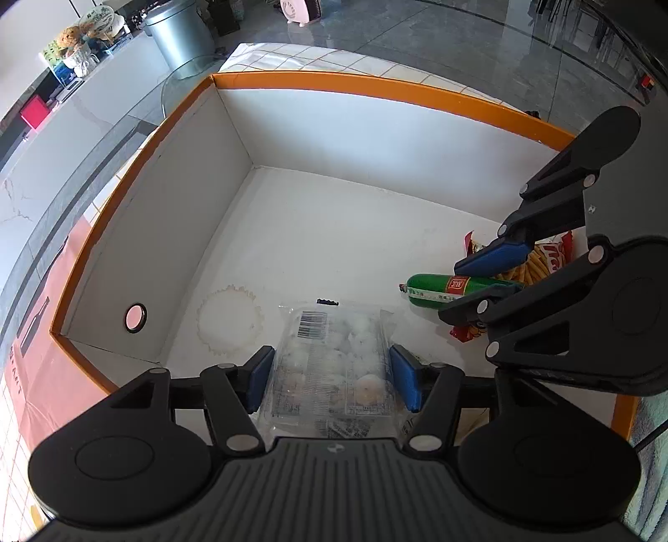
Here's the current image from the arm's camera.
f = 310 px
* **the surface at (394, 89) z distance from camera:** 6 inches
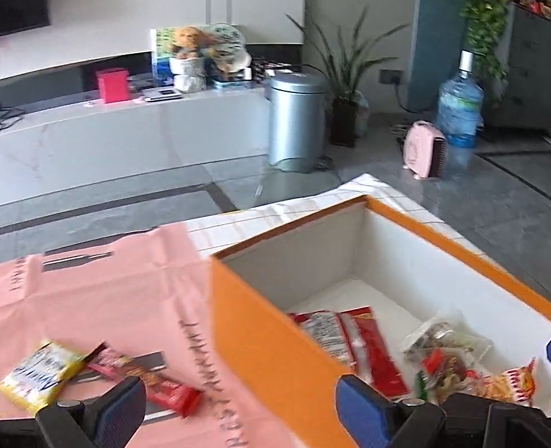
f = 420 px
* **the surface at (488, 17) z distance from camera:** 84 inches
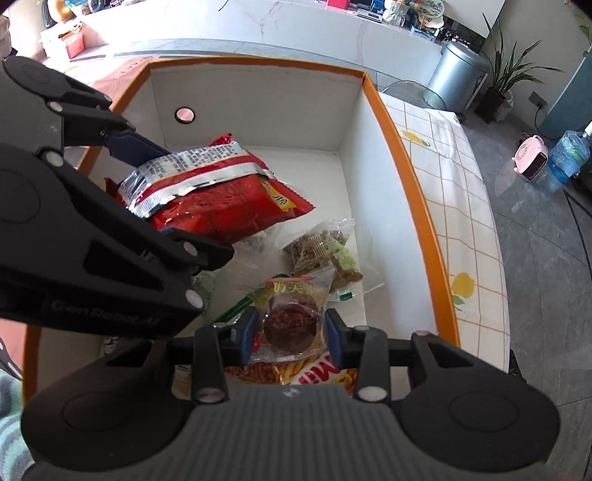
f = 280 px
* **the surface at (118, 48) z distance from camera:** 48 inches
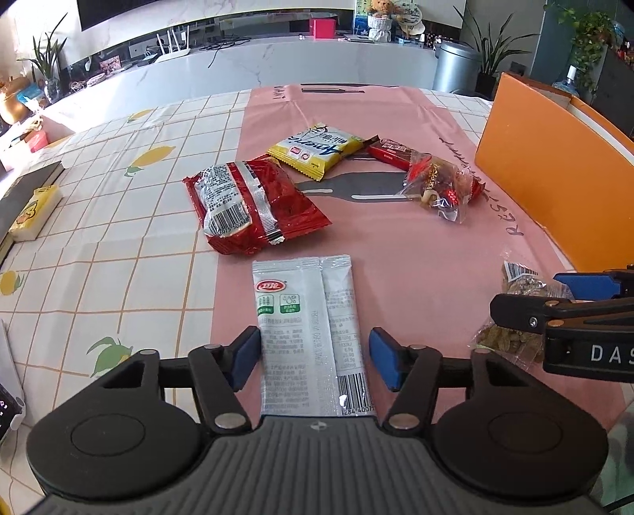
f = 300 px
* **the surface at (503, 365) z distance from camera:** 3 inches
